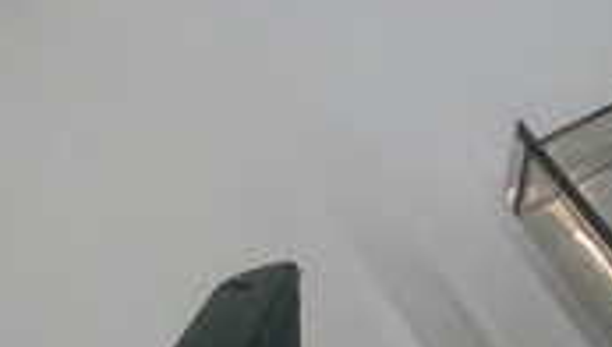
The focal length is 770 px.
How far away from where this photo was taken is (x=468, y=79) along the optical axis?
261 millimetres

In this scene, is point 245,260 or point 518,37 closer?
point 245,260

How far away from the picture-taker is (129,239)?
0.735 ft

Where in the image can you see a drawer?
(603, 249)

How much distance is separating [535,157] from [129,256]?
0.380 feet

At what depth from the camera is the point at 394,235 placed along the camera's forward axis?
0.222 metres

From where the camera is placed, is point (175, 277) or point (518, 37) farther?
point (518, 37)

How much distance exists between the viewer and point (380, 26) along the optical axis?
277mm

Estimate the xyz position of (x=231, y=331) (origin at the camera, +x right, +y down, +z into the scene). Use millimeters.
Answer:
(-8, 17, 82)

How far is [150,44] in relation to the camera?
0.894 ft

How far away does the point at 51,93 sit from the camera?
0.850ft

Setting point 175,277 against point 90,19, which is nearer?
point 175,277

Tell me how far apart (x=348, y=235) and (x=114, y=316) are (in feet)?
0.222

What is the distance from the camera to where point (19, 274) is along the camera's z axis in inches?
8.57

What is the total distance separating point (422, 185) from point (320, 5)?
86 mm

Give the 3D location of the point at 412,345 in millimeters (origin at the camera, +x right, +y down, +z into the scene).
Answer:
(28, 46, 200)

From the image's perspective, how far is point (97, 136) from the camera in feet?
0.813

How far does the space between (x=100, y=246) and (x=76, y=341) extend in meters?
0.030
